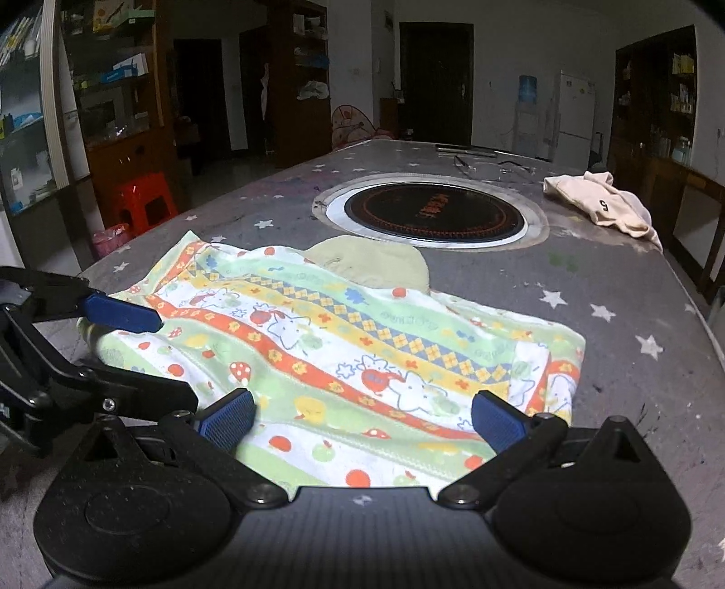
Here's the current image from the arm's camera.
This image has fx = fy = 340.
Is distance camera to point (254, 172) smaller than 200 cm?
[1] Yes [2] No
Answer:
2
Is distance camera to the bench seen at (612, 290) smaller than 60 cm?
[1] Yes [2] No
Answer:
1
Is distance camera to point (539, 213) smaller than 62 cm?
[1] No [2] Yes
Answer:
2
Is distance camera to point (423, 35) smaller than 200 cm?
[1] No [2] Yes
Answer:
1
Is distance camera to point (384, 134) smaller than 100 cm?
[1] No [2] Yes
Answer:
1
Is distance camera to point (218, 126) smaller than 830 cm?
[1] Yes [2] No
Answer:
1
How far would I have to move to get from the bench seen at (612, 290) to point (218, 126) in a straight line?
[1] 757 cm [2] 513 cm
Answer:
2
